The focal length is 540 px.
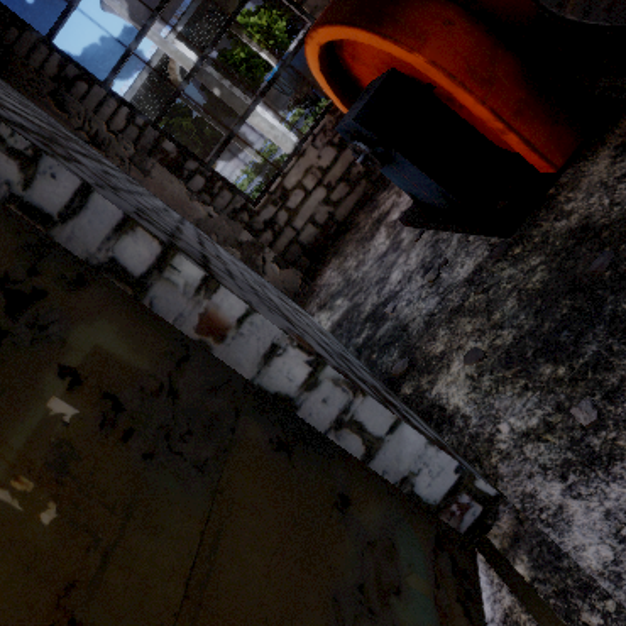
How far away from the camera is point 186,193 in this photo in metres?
7.65

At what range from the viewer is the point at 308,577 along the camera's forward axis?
7.35ft

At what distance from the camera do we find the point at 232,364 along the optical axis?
2.66 metres

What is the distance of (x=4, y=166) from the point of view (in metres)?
2.22

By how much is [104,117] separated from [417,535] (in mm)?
7504

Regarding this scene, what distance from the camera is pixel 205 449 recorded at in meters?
2.25

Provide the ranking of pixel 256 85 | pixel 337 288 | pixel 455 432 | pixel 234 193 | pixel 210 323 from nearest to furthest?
pixel 210 323
pixel 455 432
pixel 337 288
pixel 234 193
pixel 256 85

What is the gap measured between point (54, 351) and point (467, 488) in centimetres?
223

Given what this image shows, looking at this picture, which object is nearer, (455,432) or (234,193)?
(455,432)

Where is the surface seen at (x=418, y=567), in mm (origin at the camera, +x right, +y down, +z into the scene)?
(465, 1184, 2736)

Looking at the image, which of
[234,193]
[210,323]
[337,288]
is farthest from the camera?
[234,193]

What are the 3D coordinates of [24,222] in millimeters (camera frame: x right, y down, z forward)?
(-1320, -415, 2273)

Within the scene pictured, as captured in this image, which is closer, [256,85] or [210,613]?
[210,613]

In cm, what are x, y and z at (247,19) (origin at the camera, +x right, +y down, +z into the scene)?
(-645, -2851, 5050)

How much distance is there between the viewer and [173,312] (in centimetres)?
254

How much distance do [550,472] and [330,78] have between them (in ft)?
15.1

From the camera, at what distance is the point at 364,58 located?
5.55m

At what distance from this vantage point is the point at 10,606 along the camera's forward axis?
1.44 meters

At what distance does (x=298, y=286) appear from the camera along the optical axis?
8330 millimetres

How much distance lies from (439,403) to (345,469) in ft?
5.24

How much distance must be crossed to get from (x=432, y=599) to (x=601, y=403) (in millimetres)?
1373

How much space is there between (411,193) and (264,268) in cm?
282

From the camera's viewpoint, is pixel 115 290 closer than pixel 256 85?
Yes
